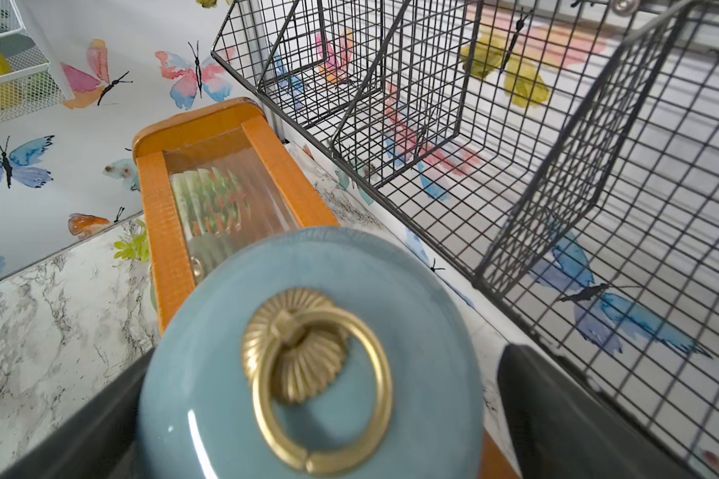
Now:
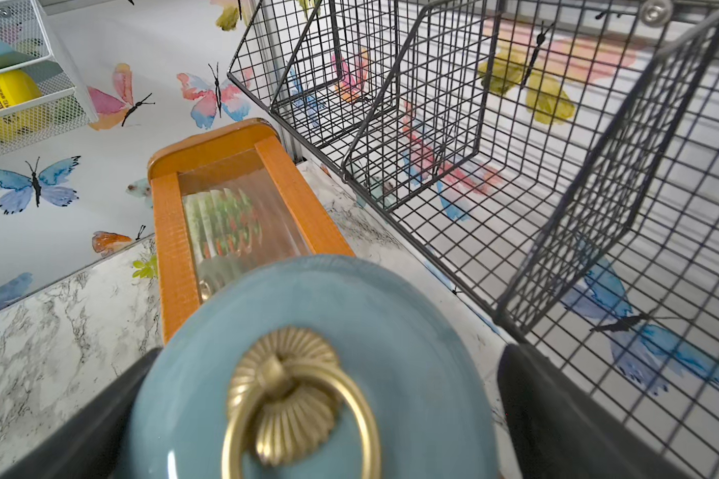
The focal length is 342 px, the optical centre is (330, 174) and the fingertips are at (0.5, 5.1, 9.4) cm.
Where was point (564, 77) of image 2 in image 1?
[541, 62]
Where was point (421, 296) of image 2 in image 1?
[413, 260]
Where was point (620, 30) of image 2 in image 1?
[592, 18]
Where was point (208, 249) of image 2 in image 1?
[197, 227]
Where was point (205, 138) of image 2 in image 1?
[192, 116]
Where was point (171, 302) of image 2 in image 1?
[165, 276]
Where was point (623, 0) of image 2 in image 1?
out of view
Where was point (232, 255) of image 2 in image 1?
[222, 233]
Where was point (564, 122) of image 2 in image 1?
[539, 105]
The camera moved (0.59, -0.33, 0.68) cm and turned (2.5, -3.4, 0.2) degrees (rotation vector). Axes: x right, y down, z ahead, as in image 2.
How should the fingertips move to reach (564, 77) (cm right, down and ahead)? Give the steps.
Match in image 1: (541, 62)
Lens distortion: small
Corrected for the turn = (541, 62) rotated by (-2.5, 3.4, -0.2) degrees = (567, 73)
Shift in y = 73 - 77 = -4 px, too small to triangulate
Depth by eye ≈ 22.8 cm
Right of the camera ≈ 15.7 cm
Down from the camera ≈ -6.0 cm
From the fingertips = (right, down, depth) - fingertips = (15.7, -6.0, 22.8) - (0.5, 5.1, 9.4) = (15.2, -11.1, 13.4) cm
Is that point where the fingertips would close? no
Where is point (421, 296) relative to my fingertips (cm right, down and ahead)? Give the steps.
Match in image 1: (413, 260)
Lens distortion: small, but non-square pixels can throw off triangulation
Depth by eye ≈ 8.3 cm
Right of the camera ≈ 2.2 cm
Down from the camera ≈ 2.8 cm
From the fingertips = (right, down, depth) - fingertips = (2.2, 2.8, 8.3) - (0.5, 5.1, 9.4) = (1.7, -2.3, -1.1) cm
Is that point where the fingertips would close? no
